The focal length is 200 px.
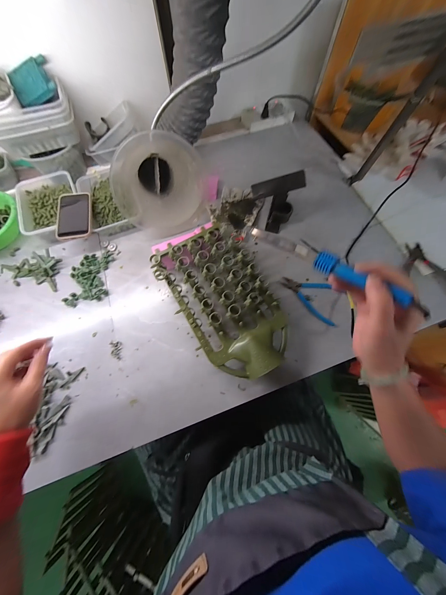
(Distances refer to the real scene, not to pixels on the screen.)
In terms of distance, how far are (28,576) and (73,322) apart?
773 millimetres

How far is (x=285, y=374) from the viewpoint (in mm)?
421

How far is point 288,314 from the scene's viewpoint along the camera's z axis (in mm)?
473

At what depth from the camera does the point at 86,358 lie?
1.478 feet

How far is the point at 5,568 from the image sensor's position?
0.241 metres

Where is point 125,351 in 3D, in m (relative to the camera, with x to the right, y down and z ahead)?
(-0.218, 0.121, 0.454)

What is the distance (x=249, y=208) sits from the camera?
58.5 cm

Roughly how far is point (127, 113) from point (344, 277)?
77.5 cm

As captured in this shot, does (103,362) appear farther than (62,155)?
No

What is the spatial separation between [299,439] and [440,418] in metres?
0.576

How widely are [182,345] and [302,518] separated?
0.324 metres

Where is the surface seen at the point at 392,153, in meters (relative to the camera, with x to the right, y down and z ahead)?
(0.525, -0.447, 0.630)

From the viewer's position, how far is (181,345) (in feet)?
1.496

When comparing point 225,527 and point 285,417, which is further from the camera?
point 285,417

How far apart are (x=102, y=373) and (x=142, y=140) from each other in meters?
0.516

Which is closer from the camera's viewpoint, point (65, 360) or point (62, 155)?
point (65, 360)

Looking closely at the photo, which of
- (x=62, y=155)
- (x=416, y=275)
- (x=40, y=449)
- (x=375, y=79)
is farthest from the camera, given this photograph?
(x=375, y=79)

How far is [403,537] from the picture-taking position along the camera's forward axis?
0.581ft

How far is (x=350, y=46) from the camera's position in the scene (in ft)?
2.104

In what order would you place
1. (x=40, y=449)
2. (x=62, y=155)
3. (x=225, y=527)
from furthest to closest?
(x=62, y=155)
(x=40, y=449)
(x=225, y=527)

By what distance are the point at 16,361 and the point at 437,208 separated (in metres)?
0.968

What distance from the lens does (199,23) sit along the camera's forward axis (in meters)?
0.378

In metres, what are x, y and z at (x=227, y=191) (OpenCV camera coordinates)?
(0.015, -0.319, 0.614)
